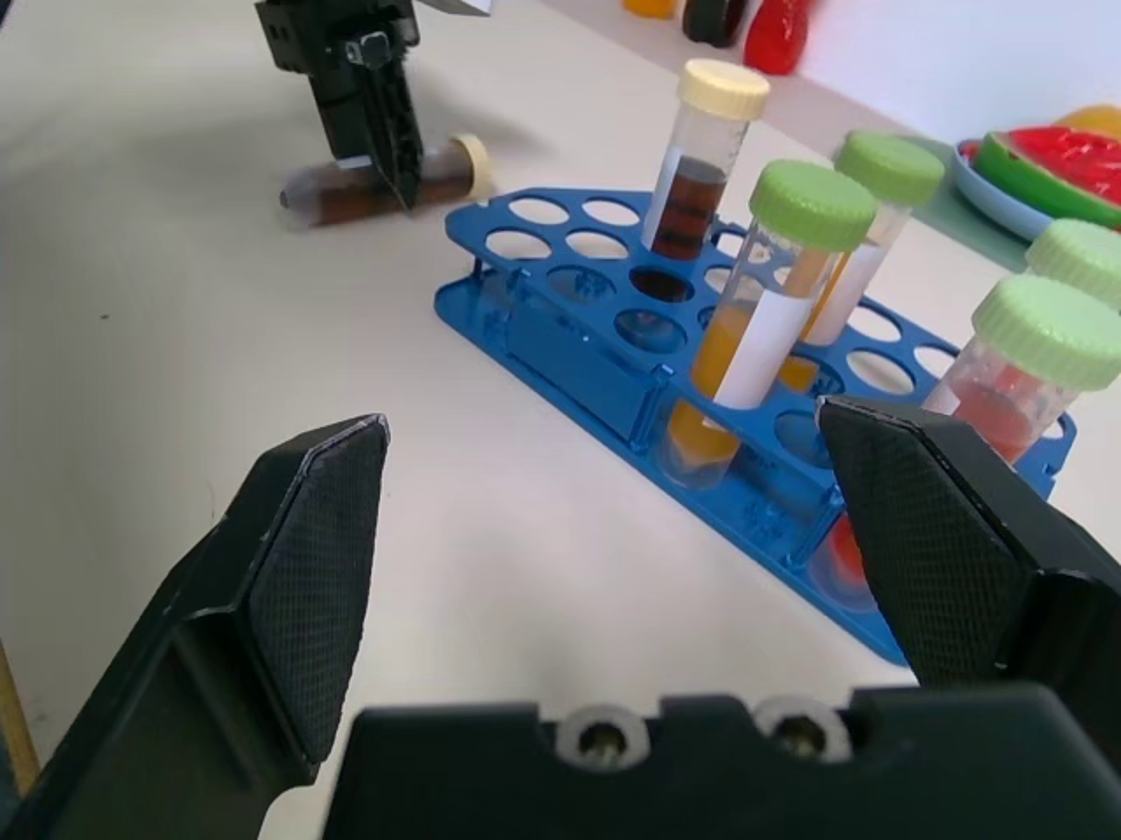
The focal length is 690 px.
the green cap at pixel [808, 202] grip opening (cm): 3.2
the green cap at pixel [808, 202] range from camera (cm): 18.8
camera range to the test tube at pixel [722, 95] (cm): 25.5
